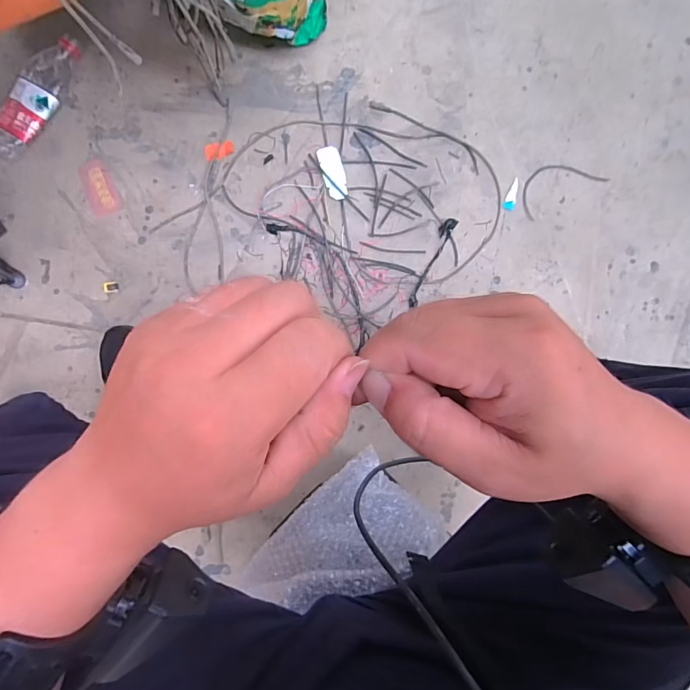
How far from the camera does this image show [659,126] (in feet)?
2.676

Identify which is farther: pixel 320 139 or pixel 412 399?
pixel 320 139

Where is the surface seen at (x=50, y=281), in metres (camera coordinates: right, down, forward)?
(-0.492, -0.106, 0.727)

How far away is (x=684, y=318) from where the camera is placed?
31.80 inches

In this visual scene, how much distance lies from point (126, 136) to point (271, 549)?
69.7 centimetres

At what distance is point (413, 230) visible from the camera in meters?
0.774

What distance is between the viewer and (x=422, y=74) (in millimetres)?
776

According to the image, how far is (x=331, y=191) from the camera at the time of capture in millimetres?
755

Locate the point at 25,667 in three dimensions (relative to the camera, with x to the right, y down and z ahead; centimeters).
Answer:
(-12.2, 12.3, 16.6)

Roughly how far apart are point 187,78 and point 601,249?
31.39 inches

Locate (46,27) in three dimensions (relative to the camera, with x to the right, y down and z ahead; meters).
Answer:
(-0.494, -0.527, 0.722)

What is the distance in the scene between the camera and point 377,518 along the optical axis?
1.786ft

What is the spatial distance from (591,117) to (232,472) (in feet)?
3.115

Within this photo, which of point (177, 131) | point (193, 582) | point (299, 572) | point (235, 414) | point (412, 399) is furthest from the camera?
point (177, 131)

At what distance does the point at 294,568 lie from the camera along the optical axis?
53.2 centimetres

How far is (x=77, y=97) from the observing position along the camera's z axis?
729 millimetres

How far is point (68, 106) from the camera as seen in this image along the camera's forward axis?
0.728 meters

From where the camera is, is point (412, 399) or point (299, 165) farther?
point (299, 165)

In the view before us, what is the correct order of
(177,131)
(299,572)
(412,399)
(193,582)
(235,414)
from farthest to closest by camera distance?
(177,131)
(299,572)
(193,582)
(412,399)
(235,414)

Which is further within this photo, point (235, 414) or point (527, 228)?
point (527, 228)

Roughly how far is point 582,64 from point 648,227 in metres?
0.324

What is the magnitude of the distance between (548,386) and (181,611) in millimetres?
192

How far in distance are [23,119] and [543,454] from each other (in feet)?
2.886
